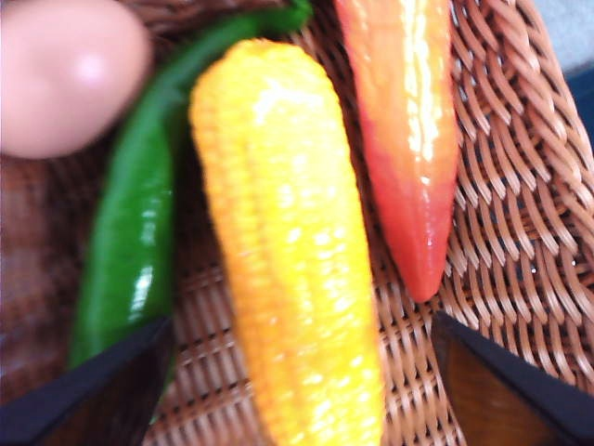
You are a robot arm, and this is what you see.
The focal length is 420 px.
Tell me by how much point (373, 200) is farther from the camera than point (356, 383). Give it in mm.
45
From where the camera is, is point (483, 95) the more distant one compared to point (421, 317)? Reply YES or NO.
NO
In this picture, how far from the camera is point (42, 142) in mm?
138
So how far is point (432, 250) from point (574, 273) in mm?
42
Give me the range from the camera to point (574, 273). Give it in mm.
130
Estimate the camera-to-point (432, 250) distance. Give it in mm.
149
